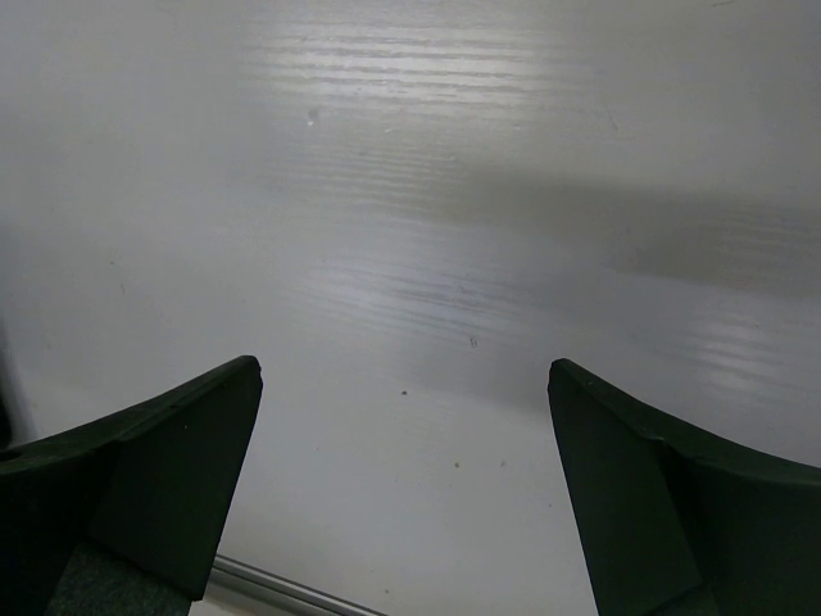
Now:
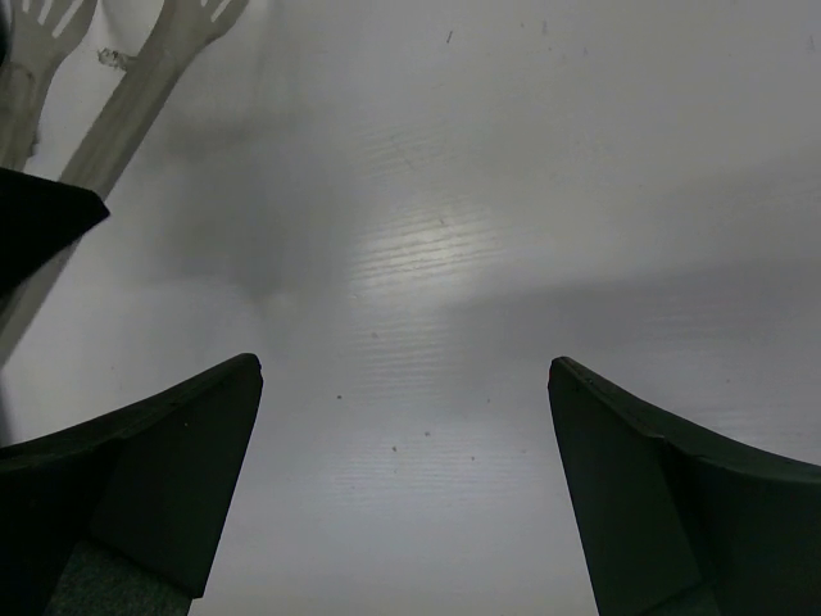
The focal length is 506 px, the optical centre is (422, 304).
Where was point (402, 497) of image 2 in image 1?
[450, 509]
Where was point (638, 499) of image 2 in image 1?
on the gripper
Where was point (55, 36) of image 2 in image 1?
out of view
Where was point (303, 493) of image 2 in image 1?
[334, 468]
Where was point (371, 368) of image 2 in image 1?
[456, 377]
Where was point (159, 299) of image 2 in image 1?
[182, 200]
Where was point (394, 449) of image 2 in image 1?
[456, 465]
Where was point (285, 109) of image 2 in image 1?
out of view
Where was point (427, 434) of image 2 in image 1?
[503, 465]
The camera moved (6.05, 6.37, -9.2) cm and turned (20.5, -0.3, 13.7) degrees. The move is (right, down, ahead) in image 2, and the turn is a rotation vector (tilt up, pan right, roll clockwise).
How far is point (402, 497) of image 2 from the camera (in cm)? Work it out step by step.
Match in image 1: (450, 509)
Lens distortion: small
Corrected for the turn = (450, 509) rotated by (-20.5, 0.3, -13.7) degrees = (545, 749)
Parallax in y = 749 - 497 = 252 px
Pixels from centre = 749 - 304 = 445 px
Depth = (focal length × move down - pixels from centre × move ahead) / parallax = (506 × 6.37 - 445 × (-9.2)) / 252 = (3223.22 - (-4094)) / 252 = 7317.22 / 252 = 29.0 cm
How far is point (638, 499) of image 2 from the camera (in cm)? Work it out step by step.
Match in image 1: it moves with the camera, so can't triangulate
Depth ≈ 8.5 cm
